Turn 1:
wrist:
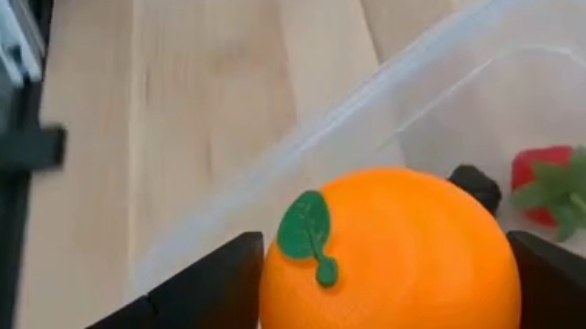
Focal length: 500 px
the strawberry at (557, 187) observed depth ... 17.5 centimetres.
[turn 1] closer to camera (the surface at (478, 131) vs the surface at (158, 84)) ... The surface at (478, 131).
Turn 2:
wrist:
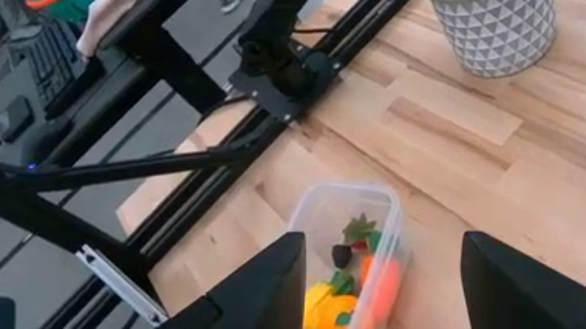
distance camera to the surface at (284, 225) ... 66.5 centimetres.
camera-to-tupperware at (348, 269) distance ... 55.1 centimetres.
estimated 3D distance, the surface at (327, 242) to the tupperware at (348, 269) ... 4.0 centimetres.
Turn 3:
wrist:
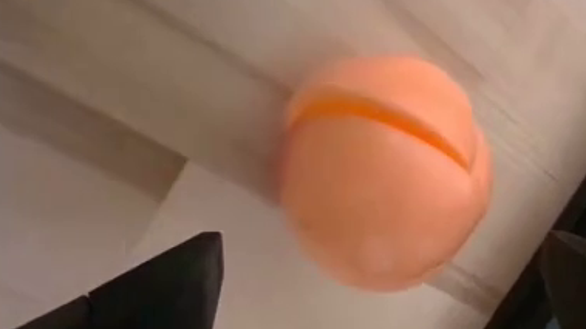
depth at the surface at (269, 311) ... 14.1 centimetres.
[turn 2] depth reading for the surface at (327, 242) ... 57.1 centimetres.
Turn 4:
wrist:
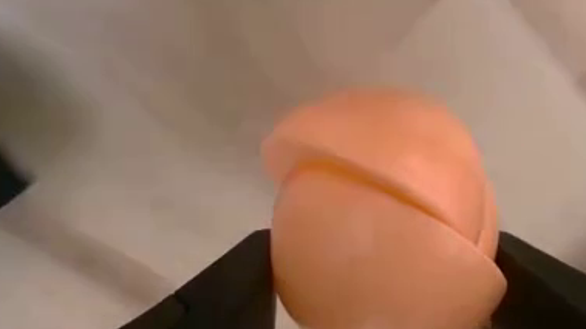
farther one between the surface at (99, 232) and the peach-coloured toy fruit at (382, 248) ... The surface at (99, 232).
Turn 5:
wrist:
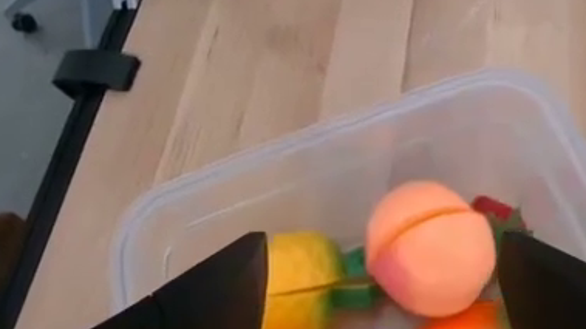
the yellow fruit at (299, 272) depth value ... 21.2 centimetres.
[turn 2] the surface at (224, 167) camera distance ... 77.2 centimetres.
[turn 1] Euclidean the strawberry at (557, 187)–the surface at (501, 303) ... 11.3 centimetres.
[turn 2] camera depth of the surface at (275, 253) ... 8.9 centimetres.
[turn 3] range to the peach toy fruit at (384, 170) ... 9.4 centimetres.
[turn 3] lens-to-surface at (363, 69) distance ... 10.0 centimetres.
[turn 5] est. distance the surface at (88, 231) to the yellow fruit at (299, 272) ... 15.5 centimetres.
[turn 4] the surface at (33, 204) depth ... 14.6 centimetres.
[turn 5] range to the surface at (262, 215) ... 22.6 centimetres.
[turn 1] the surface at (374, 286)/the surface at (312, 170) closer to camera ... The surface at (374, 286).
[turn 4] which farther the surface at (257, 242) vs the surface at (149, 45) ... The surface at (149, 45).
